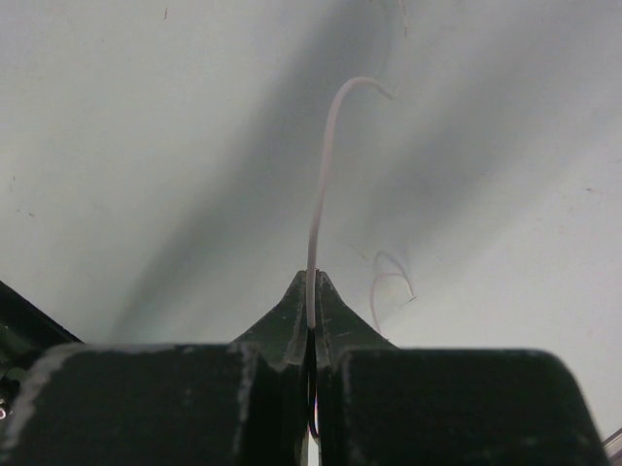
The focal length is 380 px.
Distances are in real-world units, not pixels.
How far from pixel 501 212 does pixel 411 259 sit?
5.9 centimetres

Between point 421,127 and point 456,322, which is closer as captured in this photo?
point 421,127

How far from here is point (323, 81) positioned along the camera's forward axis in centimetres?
21.2

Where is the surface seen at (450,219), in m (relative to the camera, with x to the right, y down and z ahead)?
(0.080, -0.009, 0.225)

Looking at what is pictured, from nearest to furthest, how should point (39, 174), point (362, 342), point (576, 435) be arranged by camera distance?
point (576, 435)
point (362, 342)
point (39, 174)

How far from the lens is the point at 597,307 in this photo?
0.231m

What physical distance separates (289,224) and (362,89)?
0.089m

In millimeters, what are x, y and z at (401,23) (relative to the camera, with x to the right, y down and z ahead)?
(46, -114, 202)

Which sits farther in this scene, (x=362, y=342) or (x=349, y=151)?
(x=349, y=151)

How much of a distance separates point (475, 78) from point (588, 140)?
72 millimetres

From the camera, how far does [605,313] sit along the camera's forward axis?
0.232 m

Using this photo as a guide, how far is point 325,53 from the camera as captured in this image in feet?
0.684

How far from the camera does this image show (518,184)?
217 mm

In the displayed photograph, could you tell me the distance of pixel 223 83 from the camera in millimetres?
216

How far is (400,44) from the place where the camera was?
0.204 metres

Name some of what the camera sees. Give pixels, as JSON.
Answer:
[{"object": "white cable", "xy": [324, 176]}]

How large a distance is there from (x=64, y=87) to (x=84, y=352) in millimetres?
248

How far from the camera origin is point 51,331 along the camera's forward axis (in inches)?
10.40
